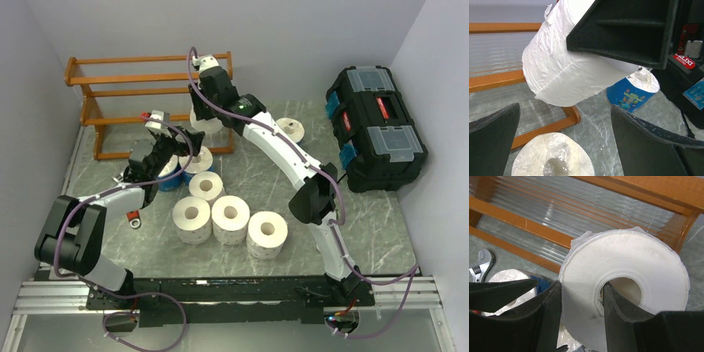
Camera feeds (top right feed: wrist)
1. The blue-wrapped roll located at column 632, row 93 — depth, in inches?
16.5 inches
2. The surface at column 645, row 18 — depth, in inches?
3.9 inches
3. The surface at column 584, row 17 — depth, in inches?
4.6 inches
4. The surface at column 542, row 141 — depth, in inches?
8.7 inches
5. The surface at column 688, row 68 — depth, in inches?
20.6 inches
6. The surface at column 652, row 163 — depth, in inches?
3.0 inches
